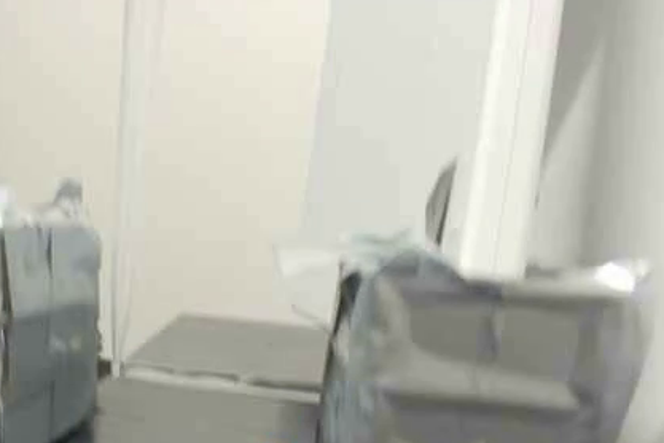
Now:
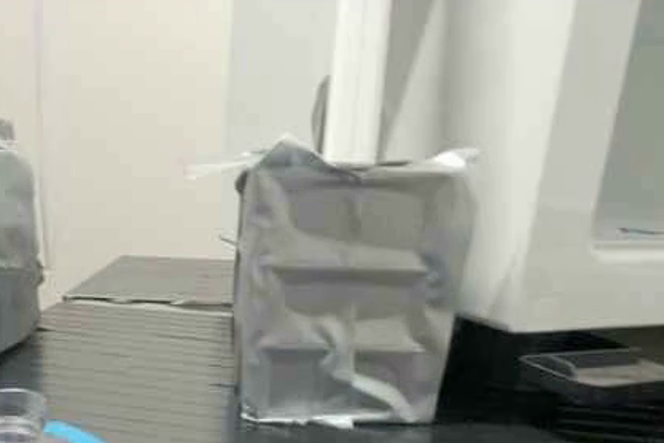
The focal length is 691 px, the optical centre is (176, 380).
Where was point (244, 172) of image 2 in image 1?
[354, 274]
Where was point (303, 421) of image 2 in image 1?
out of view
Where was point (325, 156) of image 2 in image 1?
[462, 267]
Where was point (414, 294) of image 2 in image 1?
[560, 434]
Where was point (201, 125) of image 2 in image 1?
[268, 176]
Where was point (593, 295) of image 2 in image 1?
out of view
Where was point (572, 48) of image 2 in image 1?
out of view
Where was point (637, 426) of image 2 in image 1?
out of view
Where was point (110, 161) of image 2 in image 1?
[172, 208]
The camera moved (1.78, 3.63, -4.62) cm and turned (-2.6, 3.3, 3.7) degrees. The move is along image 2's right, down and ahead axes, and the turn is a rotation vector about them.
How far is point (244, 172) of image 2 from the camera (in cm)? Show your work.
Match in image 1: (354, 274)
Lens distortion: small
Corrected for the turn = (354, 274) rotated by (2.6, -3.3, -3.7) degrees = (305, 233)
Parallax in x = 305 - 244 = 61 px
Pixels from centre = 305 - 176 = 129 px
Depth = (focal length · move right - pixels from centre · move ahead) / parallax = (691 · 1.78 - 129 · (-4.62)) / 61 = (1229.98 - (-595.98)) / 61 = 1825.96 / 61 = 29.9 cm
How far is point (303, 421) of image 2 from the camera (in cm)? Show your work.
Match in image 1: out of view, so can't triangulate
Estimated depth ≈ 31.4 cm
